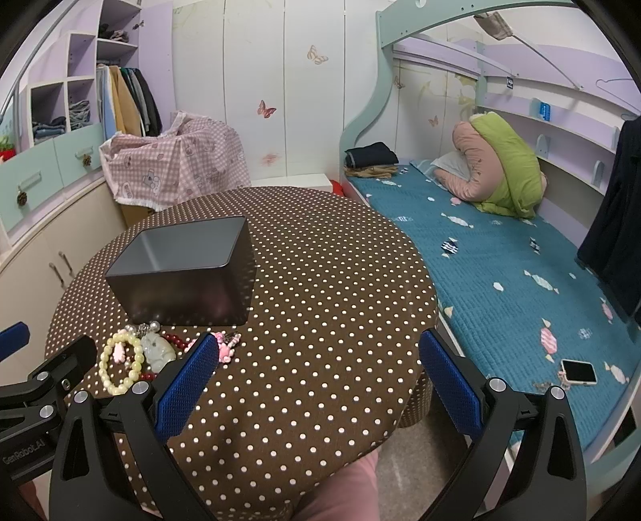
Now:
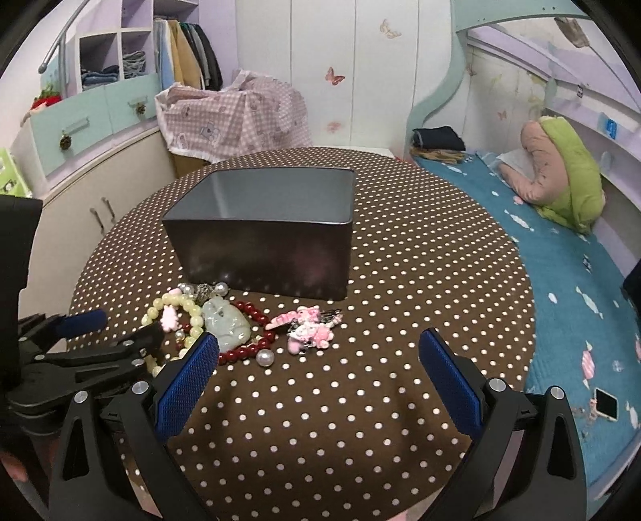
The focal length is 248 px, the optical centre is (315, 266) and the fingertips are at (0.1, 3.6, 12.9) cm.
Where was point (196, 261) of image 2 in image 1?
[137, 307]
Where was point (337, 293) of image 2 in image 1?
[237, 320]
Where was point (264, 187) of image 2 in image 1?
[182, 241]
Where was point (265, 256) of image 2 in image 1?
[185, 297]
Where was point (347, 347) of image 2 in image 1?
[245, 360]
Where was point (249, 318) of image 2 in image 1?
[175, 346]
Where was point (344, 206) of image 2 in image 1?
[225, 253]
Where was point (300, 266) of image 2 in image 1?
[210, 302]
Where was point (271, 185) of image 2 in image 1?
[186, 239]
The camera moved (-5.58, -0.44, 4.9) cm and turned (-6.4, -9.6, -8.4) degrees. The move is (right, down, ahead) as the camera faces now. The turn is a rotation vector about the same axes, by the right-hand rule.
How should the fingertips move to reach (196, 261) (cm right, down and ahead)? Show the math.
In image 1: (137, 307)
Lens distortion: too large to triangulate
Depth ~ 18.6 cm
Right of the camera ~ -9.7 cm
Down from the camera ~ -0.5 cm
From the fingertips = (right, down, depth) - fingertips = (-9.7, -0.5, 18.6) - (0.1, 3.6, 12.9) = (-9.8, -4.1, 5.7) cm
Between the fingers? no
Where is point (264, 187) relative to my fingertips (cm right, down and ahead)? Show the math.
In image 1: (182, 241)
Lens distortion: too large to triangulate
Depth ~ 18.7 cm
Right of the camera ~ -4.1 cm
Down from the camera ~ -6.3 cm
From the fingertips = (right, down, depth) - fingertips = (-4.1, -6.3, 18.7) - (0.1, 3.6, 12.9) = (-4.2, -9.9, 5.8) cm
Between the fingers? no
